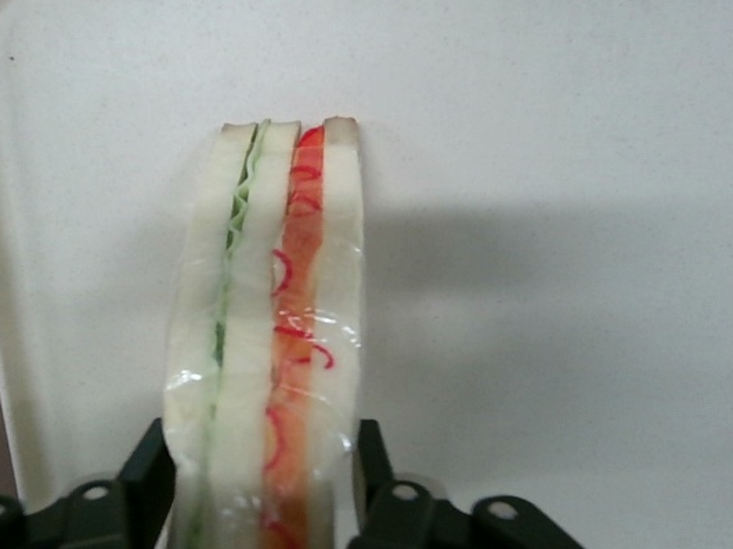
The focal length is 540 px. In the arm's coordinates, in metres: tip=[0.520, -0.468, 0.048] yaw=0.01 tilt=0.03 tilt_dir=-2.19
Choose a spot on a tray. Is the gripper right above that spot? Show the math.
Tray: pixel (542, 85)
Spot straight below the gripper: (268, 443)
Error right in the image ≈ 0.093 m
Error up in the image ≈ 0.110 m
Image right, in the arm's axes = (cos(yaw), sin(yaw)) = (cos(0.01), sin(0.01)) = (1.000, 0.010)
Image up, in the arm's axes = (-sin(yaw), cos(yaw)) = (-0.010, 1.000)
Move = error right × image right + error up × image up = 0.093 × (1.000, 0.010) + 0.110 × (-0.010, 1.000) = (0.092, 0.111) m
New position = tip + move = (0.520, -0.468) + (0.092, 0.111) = (0.612, -0.357) m
Distance to move = √(0.092² + 0.111²) = 0.144 m
Lined up (within 0.02 m)? 0.144 ≥ 0.02, so no
